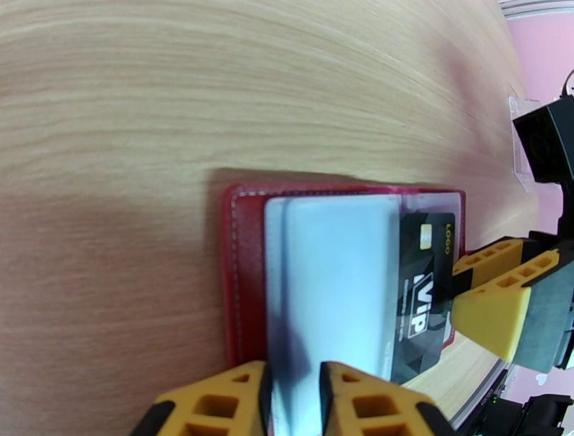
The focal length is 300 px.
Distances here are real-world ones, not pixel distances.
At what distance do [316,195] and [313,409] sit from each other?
0.262 feet

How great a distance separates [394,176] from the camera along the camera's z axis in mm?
130

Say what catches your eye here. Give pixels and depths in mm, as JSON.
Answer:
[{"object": "grey inner leaf", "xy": [336, 287], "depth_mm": 100}]

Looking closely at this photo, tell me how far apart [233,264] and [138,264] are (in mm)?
27

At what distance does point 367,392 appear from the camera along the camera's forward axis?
69 mm

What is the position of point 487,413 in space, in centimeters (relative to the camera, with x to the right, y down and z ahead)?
(28.3, 27.1, 28.5)

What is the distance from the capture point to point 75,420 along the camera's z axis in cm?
5.8

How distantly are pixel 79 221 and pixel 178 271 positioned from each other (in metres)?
0.032

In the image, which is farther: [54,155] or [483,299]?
[483,299]

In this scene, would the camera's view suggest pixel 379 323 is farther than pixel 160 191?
Yes

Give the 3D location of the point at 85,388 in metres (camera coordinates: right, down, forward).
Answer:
(-0.061, 0.049, 0.061)

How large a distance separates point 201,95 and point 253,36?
30mm

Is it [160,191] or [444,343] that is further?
[444,343]

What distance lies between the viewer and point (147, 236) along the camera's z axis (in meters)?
0.074

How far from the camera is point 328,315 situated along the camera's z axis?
99mm

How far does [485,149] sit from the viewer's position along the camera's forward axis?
0.205m

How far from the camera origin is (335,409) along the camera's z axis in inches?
2.49

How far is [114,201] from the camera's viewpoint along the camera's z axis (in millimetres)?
68
